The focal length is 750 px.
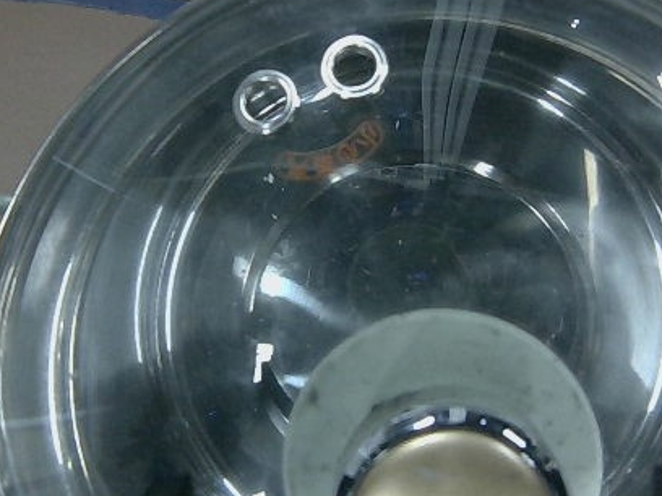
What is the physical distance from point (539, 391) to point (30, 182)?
13.2cm

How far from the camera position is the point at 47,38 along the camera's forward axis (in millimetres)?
329

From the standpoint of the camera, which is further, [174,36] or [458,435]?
[174,36]

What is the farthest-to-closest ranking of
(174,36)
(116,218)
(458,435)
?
(116,218) → (174,36) → (458,435)

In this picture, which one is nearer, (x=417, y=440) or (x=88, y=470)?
(x=417, y=440)

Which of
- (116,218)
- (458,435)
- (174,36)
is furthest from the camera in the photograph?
(116,218)

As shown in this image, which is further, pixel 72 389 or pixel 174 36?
pixel 72 389

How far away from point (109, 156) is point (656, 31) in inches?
5.63

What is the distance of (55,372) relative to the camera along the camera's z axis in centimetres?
20.9

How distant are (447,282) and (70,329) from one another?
11.6 centimetres

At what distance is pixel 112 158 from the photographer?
200 millimetres

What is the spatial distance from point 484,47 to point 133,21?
7.17 inches

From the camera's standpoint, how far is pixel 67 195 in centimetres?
19.7

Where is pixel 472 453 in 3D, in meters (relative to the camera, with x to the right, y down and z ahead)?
(0.026, 0.037, 0.137)

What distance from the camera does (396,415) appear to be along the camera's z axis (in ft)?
0.472

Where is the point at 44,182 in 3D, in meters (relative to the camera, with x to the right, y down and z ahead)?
(-0.072, -0.017, 0.193)

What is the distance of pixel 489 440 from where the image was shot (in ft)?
0.447

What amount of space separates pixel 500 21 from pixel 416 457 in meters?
0.116

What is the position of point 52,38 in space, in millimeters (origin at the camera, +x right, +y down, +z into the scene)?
(-120, -91, 328)

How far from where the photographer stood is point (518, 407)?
0.146 m

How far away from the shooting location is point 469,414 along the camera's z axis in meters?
0.140

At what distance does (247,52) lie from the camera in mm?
197

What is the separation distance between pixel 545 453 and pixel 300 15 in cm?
12.0
